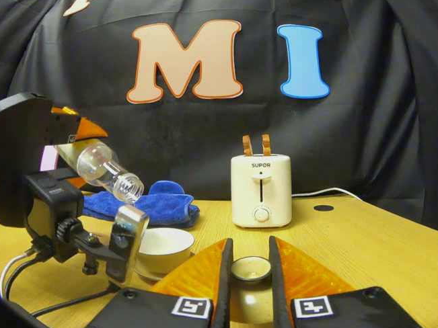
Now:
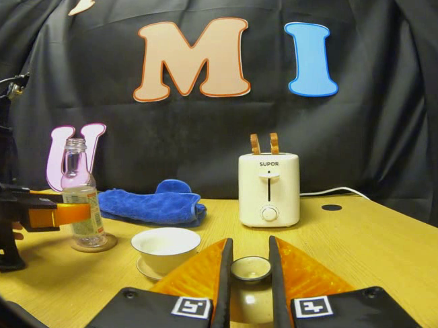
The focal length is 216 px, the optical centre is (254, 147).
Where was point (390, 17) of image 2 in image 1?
[383, 19]
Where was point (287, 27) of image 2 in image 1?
[280, 29]
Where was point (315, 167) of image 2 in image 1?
[308, 168]
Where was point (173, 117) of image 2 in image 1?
[166, 119]
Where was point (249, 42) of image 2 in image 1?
[242, 44]
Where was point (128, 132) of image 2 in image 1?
[121, 133]
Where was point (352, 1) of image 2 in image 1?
[346, 3]
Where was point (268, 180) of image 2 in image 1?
[260, 181]
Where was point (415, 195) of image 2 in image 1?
[407, 195]
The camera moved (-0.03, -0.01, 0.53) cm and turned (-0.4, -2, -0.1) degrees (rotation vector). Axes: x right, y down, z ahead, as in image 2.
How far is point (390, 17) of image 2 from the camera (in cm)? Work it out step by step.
Match in image 1: (383, 19)
Lens distortion: too large to triangulate
Depth by eye ≈ 64.1 cm
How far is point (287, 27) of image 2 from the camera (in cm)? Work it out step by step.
Match in image 1: (280, 29)
Lens distortion: too large to triangulate
Depth by eye ≈ 67.0 cm
